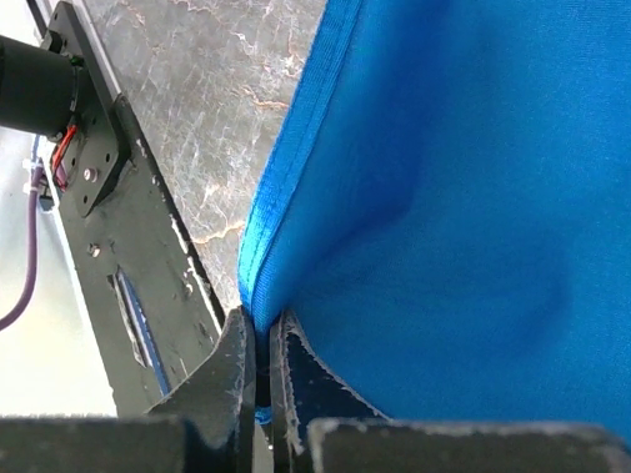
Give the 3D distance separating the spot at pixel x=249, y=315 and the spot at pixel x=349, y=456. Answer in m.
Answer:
About 0.10 metres.
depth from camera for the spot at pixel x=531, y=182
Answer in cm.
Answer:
About 17 centimetres.
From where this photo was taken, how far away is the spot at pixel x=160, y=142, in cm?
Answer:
About 33 centimetres.
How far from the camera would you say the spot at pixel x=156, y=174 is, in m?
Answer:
About 0.33 metres.
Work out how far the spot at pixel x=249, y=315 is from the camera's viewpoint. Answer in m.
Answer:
About 0.13 metres.
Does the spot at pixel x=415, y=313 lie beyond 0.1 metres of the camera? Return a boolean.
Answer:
True
